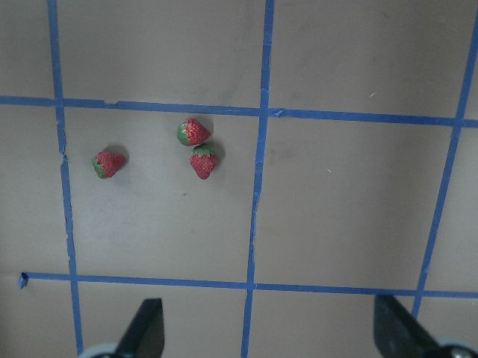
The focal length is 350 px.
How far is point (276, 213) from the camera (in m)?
0.450
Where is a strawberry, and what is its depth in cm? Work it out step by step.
Location: (193, 133)
Opposite edges: (182, 124), (201, 143)
Size in the image = sqrt((201 - 182)^2 + (143 - 124)^2) = 27 px
True size ≈ 3.0 cm
Distance = focal length * true size / size in the image = 350 * 3.0 / 27 = 38.9 cm
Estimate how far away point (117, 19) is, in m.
0.386
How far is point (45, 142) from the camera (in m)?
0.425
